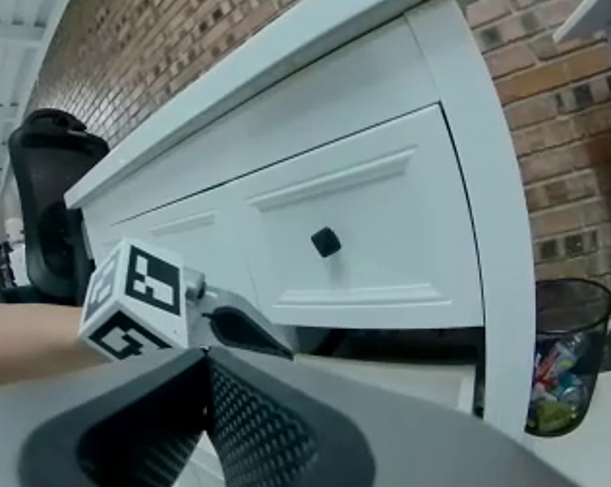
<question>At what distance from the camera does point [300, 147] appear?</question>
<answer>34.2 cm</answer>
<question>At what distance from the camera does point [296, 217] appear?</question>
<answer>37.0 cm</answer>
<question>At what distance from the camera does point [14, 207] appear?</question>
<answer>296.0 cm</answer>
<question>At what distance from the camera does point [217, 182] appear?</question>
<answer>42.1 cm</answer>
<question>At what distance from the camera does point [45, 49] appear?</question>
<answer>166.3 cm</answer>
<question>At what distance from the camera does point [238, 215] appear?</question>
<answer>41.7 cm</answer>
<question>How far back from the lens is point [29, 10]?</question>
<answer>139.3 cm</answer>
